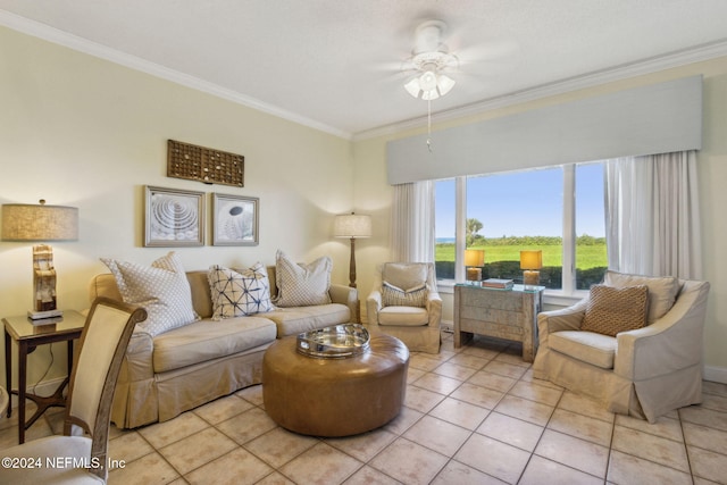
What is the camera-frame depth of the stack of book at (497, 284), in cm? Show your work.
Opposite edges: (481, 282), (513, 284)
Physical size across the line of sight ≈ 31.9 cm
Apparent size = √((513 - 481)² + (284 - 282)²) = 32 px
Focal length ≈ 350 px
Distance from the camera = focal length × physical size / apparent size = 350 × 31.9 / 32 = 348.9 cm
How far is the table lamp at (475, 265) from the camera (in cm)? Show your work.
Opposite edges: (473, 248), (473, 282)
Physical size across the line of sight ≈ 35.1 cm
Apparent size = 282 - 248 = 34 px
Distance from the camera = focal length × physical size / apparent size = 350 × 35.1 / 34 = 361.3 cm
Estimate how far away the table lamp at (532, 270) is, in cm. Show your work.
Opposite edges: (531, 250), (531, 286)
Physical size across the line of sight ≈ 35.5 cm
Apparent size = 286 - 250 = 36 px
Distance from the camera = focal length × physical size / apparent size = 350 × 35.5 / 36 = 345.1 cm
